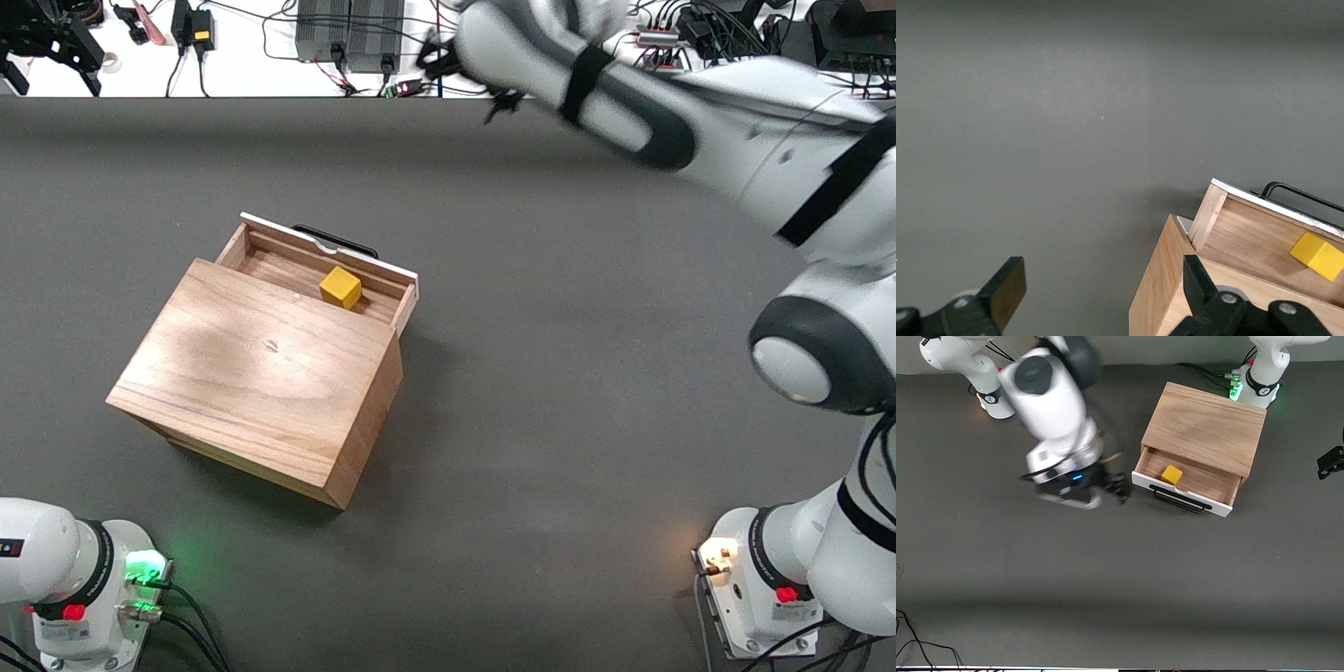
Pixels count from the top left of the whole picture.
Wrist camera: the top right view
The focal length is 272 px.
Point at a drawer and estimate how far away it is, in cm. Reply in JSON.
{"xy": [1259, 234], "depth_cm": 46.8}
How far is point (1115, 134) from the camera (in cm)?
57.0
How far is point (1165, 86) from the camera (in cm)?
55.2
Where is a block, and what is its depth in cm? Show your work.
Pixel: (1315, 255)
Endpoints: (1310, 268), (1328, 242)
Span in pixels = sqrt((1328 - 1310)**2 + (268 - 242)**2) = 32 px
Actual span ~ 5.0 cm
Depth = focal length * actual span / span in pixels = 272 * 5.0 / 32 = 42.5 cm
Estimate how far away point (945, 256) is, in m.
0.62
